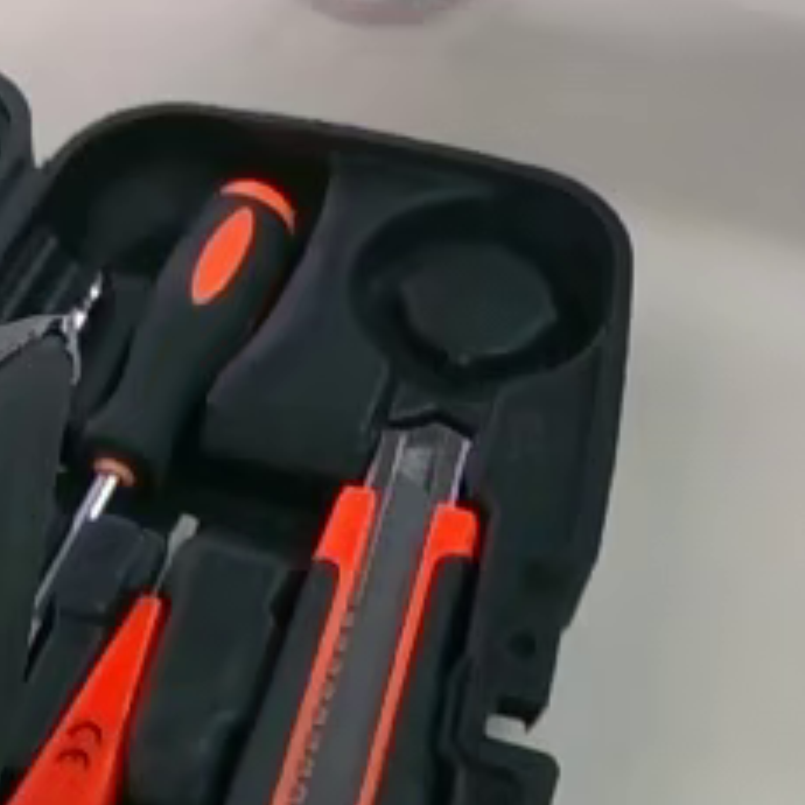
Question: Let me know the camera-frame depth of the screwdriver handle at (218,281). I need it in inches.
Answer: 12.0 in.

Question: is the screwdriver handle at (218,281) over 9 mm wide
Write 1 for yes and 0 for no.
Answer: 1

